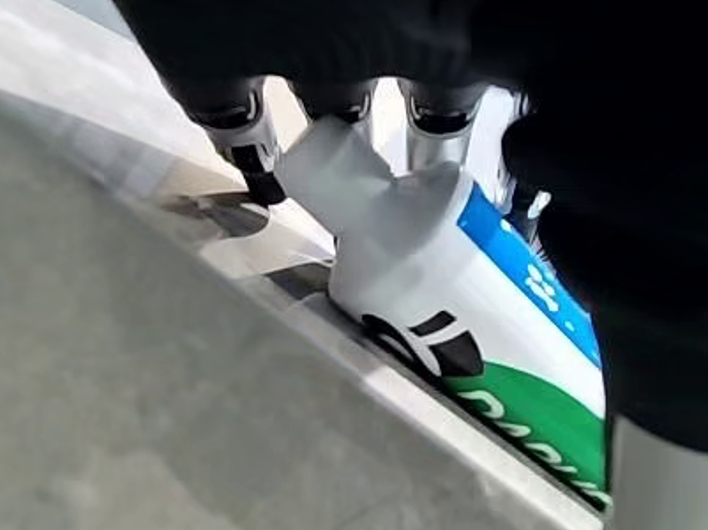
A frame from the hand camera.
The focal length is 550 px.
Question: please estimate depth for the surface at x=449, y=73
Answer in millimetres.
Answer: Close to 80 mm.

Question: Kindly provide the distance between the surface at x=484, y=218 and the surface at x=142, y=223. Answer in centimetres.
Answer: About 8.0 cm apart.

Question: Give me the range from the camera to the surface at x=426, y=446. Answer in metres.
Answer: Somewhere near 0.108 m.

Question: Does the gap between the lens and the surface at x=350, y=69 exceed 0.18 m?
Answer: no

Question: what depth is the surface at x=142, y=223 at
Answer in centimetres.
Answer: Estimated at 9.8 cm.

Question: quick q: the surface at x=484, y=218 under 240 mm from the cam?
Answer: yes

